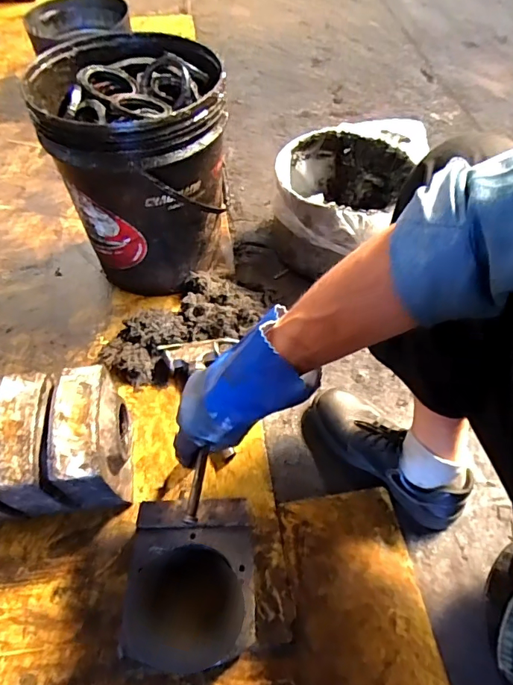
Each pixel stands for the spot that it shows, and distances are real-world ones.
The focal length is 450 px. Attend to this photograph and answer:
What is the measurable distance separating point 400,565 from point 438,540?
0.075m

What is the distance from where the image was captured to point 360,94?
1571 millimetres

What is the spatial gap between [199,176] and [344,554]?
25.48 inches

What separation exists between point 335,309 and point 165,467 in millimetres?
463

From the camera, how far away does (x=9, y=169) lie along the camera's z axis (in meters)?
1.200

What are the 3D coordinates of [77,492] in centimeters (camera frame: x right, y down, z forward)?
(-23.8, 19.9, 60.5)

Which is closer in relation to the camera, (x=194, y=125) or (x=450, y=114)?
(x=194, y=125)

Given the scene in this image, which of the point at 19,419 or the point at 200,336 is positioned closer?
the point at 19,419

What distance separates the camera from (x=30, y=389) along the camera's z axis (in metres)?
0.617

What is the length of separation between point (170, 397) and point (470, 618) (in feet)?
1.864

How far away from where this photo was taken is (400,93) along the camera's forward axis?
1554 mm

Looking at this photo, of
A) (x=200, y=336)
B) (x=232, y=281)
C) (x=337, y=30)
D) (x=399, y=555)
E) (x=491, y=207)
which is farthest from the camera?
(x=337, y=30)

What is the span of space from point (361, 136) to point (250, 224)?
315 millimetres

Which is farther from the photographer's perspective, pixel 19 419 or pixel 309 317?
pixel 19 419

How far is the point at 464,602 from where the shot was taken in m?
0.649

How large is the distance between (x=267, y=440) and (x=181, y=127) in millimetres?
513

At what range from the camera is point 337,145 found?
101.9 centimetres

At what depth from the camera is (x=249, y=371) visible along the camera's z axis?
469 mm

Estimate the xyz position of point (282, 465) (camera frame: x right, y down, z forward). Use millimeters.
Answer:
(43, 204, 754)

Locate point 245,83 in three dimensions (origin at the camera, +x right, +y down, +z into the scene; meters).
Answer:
(-0.037, -0.895, 1.568)

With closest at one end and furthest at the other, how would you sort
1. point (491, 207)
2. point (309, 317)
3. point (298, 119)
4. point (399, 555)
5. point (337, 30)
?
1. point (491, 207)
2. point (309, 317)
3. point (399, 555)
4. point (298, 119)
5. point (337, 30)

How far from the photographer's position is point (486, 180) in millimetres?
314

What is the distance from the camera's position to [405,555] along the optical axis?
68.1 cm
